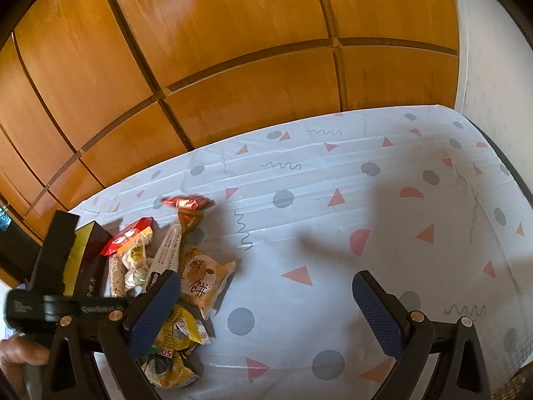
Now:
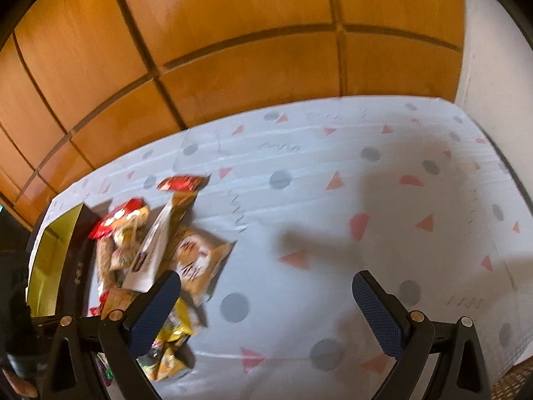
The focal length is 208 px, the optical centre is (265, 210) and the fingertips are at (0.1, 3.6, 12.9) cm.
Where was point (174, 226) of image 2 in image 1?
[182, 245]
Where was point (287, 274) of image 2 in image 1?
[290, 289]
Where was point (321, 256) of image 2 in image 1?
[323, 272]
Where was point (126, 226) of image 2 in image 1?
[136, 245]
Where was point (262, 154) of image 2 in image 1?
[266, 173]
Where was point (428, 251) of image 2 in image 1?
[429, 262]
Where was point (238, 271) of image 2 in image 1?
[243, 287]
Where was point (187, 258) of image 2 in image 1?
[195, 275]
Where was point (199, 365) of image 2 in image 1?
[207, 374]
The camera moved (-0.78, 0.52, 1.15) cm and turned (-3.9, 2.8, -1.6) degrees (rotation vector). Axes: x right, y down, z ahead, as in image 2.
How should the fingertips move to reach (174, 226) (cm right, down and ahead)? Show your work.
In image 1: (182, 245)
Lens distortion: small
With the camera's turn undone = (182, 245) rotated by (3.9, -2.8, 1.6) degrees = (170, 229)
Shift in x = 170 − 174 = -4 px, too small to triangulate
Depth by eye ≈ 24.9 cm
Right of the camera ≈ -11.8 cm
Down from the camera ≈ 2.0 cm
Offset = (right, down, depth) − fingertips = (-11.8, 2.0, 24.9) − (0.1, 3.6, 12.9) = (-11.9, -1.6, 12.0) cm
Between the fingers? no
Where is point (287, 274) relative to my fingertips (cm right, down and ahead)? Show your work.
In image 1: (290, 289)
Lens distortion: too large to triangulate
Depth by eye ≈ 20.1 cm
Right of the camera ≈ 2.2 cm
Down from the camera ≈ 6.4 cm
Offset = (right, down, depth) − fingertips = (2.2, 6.4, 20.1) − (0.1, 3.6, 12.9) = (2.1, 2.8, 7.2) cm
Between the fingers? no
